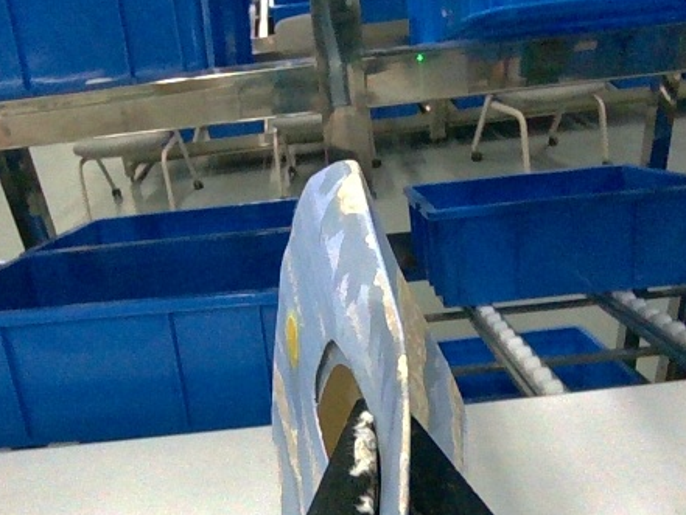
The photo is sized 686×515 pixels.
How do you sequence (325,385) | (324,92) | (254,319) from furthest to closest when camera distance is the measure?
(254,319) → (324,92) → (325,385)

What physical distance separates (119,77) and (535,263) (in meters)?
0.709

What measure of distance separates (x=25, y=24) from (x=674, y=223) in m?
1.003

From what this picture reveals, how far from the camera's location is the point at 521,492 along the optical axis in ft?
1.761

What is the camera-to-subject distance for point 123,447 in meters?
0.622

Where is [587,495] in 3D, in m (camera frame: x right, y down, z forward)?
(0.206, 0.202, 0.527)

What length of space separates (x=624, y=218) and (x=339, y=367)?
104.2cm

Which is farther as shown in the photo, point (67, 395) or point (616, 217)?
point (616, 217)

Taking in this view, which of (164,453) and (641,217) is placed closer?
(164,453)

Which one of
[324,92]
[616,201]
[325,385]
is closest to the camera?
[325,385]

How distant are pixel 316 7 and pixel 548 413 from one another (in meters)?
0.437

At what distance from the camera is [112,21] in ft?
2.470

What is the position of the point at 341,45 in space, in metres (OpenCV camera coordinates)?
(-0.002, -0.168, 0.502)

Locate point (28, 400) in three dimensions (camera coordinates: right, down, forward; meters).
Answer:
(-0.357, 0.163, 0.689)

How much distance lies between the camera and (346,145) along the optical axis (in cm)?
54.5

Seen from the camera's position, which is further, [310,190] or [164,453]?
[164,453]

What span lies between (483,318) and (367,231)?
0.972 m

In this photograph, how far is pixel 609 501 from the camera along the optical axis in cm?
51.9

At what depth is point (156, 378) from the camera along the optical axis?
2.261 ft

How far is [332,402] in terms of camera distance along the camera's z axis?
121 millimetres

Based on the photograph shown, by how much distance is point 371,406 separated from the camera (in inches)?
3.51

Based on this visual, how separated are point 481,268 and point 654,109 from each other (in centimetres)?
52.9

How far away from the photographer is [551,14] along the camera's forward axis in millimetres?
500
